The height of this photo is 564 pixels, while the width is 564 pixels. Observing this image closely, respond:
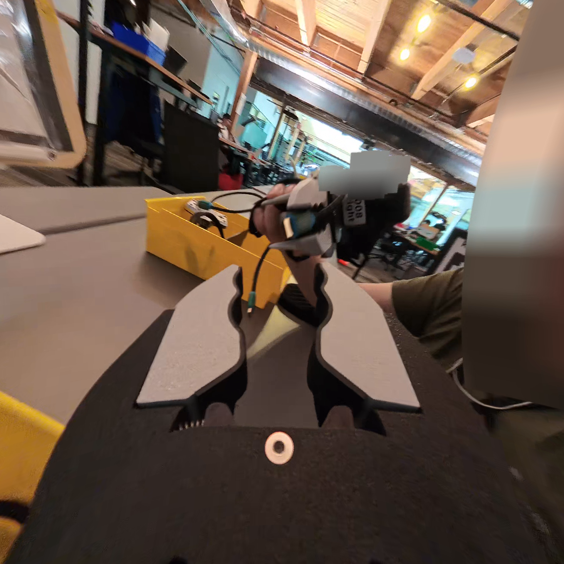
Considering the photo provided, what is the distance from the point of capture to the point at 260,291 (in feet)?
1.481

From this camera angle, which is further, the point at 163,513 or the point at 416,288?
the point at 416,288

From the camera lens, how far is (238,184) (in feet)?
16.144

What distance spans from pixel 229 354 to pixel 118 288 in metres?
0.366

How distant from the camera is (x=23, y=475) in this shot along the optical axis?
0.420 feet

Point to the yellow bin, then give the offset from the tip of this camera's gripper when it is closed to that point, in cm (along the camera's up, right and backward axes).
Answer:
(189, 247), offset (5.6, -17.3, -30.1)

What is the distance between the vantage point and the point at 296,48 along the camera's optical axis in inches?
187.05

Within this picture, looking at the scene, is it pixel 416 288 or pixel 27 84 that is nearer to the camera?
pixel 27 84

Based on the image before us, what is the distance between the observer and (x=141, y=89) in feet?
8.164

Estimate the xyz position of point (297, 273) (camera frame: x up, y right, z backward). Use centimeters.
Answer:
(1.6, 2.8, -43.5)

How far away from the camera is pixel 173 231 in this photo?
0.437 m

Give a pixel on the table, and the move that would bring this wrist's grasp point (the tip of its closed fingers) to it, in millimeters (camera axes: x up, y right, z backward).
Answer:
(76,274), offset (2, -300, -203)

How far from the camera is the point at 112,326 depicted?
0.299m

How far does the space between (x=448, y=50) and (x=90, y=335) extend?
222.50 inches

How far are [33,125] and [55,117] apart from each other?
3.8 cm

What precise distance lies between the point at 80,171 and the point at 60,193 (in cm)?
158.4

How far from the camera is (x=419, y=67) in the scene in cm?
444.7

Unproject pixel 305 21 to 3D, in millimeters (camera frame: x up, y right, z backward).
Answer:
(4477, 407, -4068)
